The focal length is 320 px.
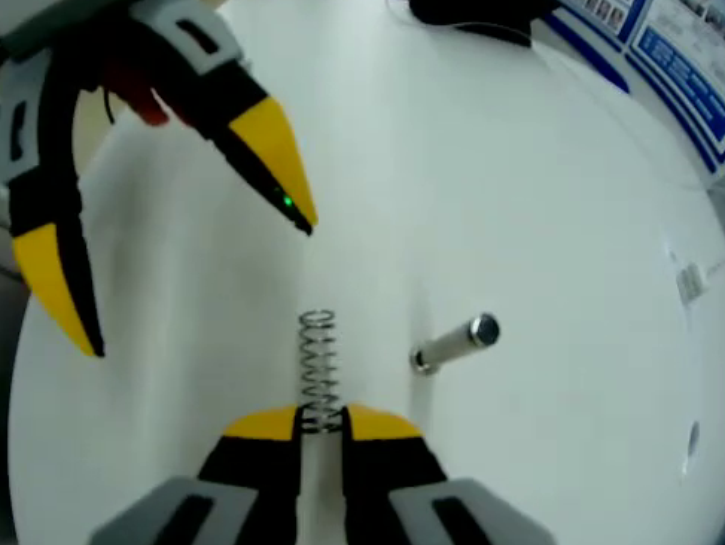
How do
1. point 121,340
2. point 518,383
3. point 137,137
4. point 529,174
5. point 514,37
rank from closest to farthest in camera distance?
point 121,340 → point 518,383 → point 137,137 → point 529,174 → point 514,37

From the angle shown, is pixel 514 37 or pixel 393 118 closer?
pixel 393 118

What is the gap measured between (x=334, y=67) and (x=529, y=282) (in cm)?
23.8

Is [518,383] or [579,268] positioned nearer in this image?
[518,383]

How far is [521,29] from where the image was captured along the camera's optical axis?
35.6 centimetres

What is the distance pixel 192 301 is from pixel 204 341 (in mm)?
22

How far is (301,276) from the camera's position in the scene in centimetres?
15.3

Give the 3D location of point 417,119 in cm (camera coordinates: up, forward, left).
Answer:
(11.7, 22.0, -4.5)

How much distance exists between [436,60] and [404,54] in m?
0.038

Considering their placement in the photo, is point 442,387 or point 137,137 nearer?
point 442,387

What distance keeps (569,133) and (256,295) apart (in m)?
0.349

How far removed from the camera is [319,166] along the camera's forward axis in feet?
0.605

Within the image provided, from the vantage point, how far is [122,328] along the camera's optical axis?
0.406ft

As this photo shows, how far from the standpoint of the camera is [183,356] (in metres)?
0.126

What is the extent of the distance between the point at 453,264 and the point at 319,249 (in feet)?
0.242

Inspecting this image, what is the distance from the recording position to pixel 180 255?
146 millimetres

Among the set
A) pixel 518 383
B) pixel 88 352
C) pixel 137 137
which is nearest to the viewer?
pixel 88 352

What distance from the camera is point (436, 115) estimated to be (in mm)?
228

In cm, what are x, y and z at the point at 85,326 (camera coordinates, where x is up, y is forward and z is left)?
(-2.1, 7.7, 9.5)

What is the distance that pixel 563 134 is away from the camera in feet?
0.858

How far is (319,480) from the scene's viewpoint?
115 mm

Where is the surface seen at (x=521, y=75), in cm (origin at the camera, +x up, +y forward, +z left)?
(25.0, 31.1, -21.8)

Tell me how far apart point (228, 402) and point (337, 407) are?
0.048 m
